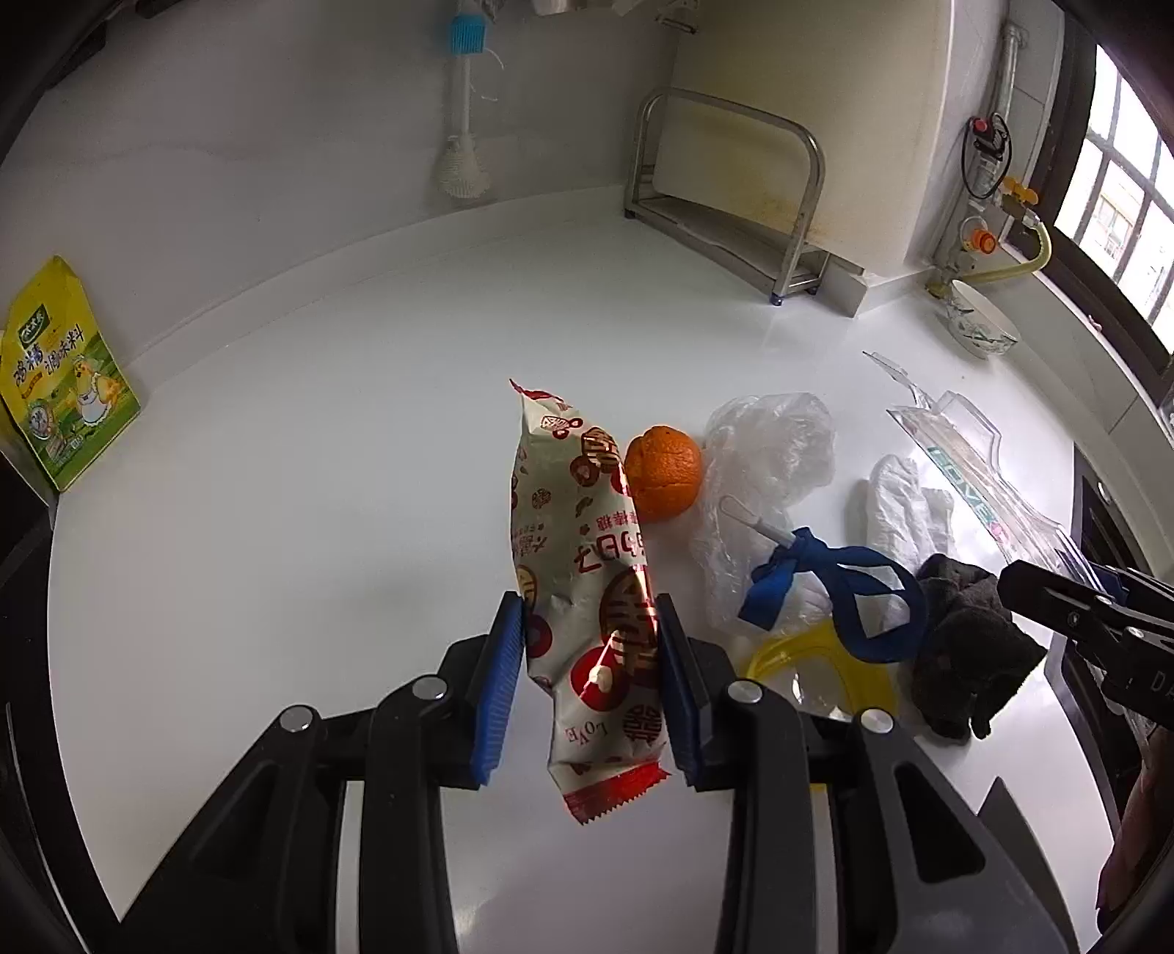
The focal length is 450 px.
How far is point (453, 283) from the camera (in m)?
0.330
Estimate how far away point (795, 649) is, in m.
0.173
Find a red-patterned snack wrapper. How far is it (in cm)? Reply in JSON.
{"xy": [577, 541], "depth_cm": 11.4}
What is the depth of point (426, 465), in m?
0.224
